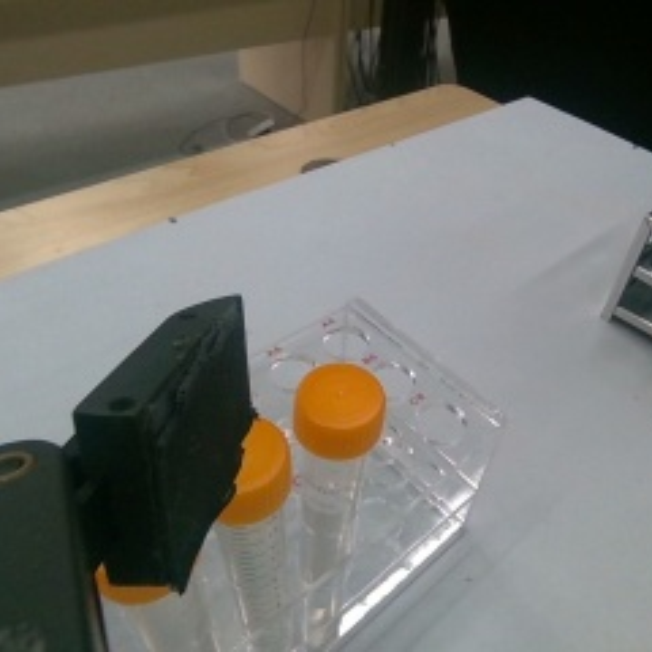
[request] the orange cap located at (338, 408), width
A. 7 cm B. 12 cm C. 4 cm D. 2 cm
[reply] D
